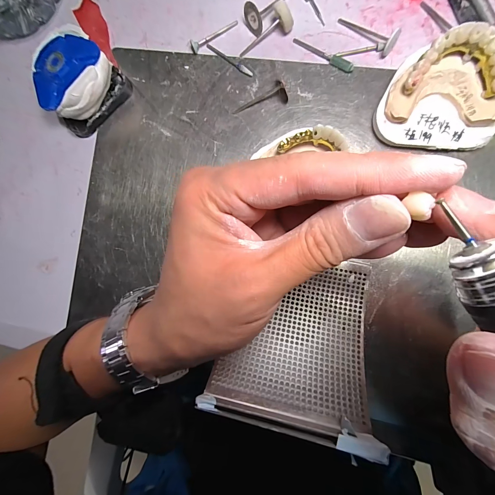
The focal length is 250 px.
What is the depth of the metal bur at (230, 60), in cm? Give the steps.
Edge pixels: (208, 44), (253, 76)
True size ≈ 4.6 cm
Size in the image = √((253 - 208)² + (76 - 44)²) = 55 px
Depth = focal length · true size / size in the image = 250 · 4.6 / 55 = 20.9 cm
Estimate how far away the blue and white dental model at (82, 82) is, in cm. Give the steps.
Edge pixels: (38, 46), (110, 116)
True size ≈ 8.4 cm
Size in the image = √((110 - 38)² + (116 - 46)²) = 100 px
Depth = focal length · true size / size in the image = 250 · 8.4 / 100 = 21.0 cm
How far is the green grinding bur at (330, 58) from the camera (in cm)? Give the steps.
Edge pixels: (294, 38), (353, 70)
True size ≈ 5.2 cm
Size in the image = √((353 - 294)² + (70 - 38)²) = 67 px
Depth = focal length · true size / size in the image = 250 · 5.2 / 67 = 19.4 cm
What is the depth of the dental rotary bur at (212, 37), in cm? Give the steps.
Edge pixels: (192, 51), (236, 20)
True size ≈ 4.5 cm
Size in the image = √((236 - 192)² + (51 - 20)²) = 54 px
Depth = focal length · true size / size in the image = 250 · 4.5 / 54 = 20.8 cm
